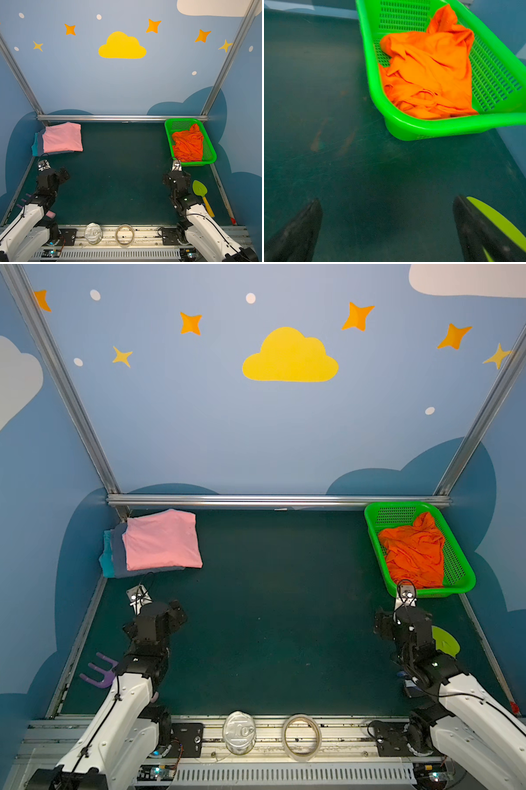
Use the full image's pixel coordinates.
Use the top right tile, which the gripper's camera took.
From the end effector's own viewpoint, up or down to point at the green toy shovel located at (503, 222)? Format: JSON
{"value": "down"}
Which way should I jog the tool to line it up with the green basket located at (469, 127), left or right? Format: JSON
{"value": "right"}
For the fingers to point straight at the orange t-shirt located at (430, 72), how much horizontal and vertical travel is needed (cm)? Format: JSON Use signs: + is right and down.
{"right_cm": 9.6, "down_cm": -4.0}
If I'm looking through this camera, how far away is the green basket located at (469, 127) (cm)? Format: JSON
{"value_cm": 16.9}
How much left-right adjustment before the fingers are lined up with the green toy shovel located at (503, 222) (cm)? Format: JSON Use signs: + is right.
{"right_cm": 16.8}
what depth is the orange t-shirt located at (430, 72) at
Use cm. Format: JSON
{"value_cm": 29.2}
